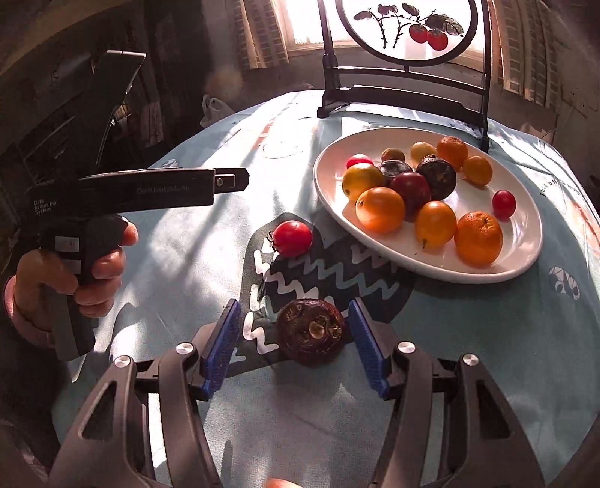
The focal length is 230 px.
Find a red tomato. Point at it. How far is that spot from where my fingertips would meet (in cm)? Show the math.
Where the fingertips would meet: at (298, 308), depth ≈ 12.9 cm
Red tomato: at (290, 239), depth ≈ 18.5 cm
Ahead = object depth - fingertip depth = 18.5 - 12.9 = 5.6 cm
Right of the fingertips ≈ -0.6 cm
Down from the fingertips ≈ -4.1 cm
Straight-line distance = √(ahead² + right² + down²) = √(5.6² + (-0.6)² + (-4.1)²) = 7.0 cm
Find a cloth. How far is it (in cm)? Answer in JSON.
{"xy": [280, 419], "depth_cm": 11.0}
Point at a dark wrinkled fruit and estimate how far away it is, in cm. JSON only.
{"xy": [309, 326], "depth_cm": 13.2}
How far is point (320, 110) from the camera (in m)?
0.441
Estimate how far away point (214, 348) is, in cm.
8.1
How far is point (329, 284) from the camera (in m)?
0.173
